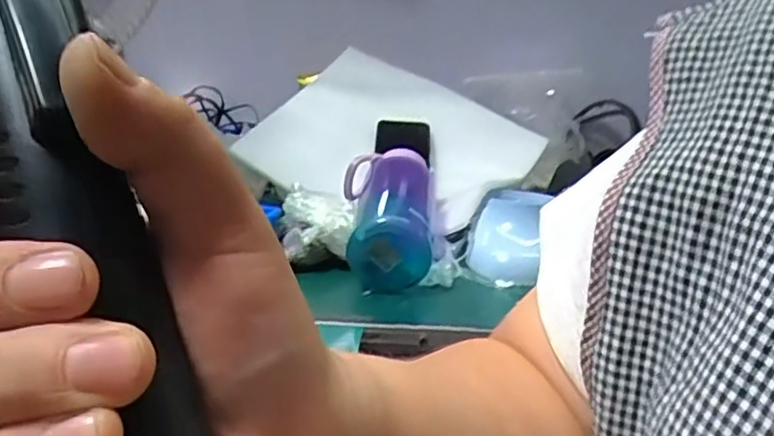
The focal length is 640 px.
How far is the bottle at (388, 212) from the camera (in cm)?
71.6
